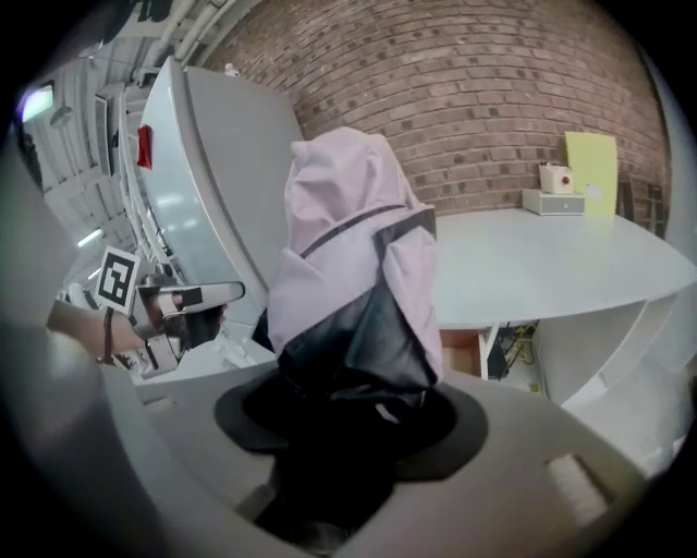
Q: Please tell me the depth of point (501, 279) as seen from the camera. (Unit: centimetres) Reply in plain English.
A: That's 25.0 cm.
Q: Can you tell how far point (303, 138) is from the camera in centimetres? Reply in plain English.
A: Its depth is about 58.9 cm.
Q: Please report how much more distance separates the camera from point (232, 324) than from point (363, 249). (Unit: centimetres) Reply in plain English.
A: Close to 49.9 cm.
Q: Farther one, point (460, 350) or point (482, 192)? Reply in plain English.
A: Point (482, 192), by depth.
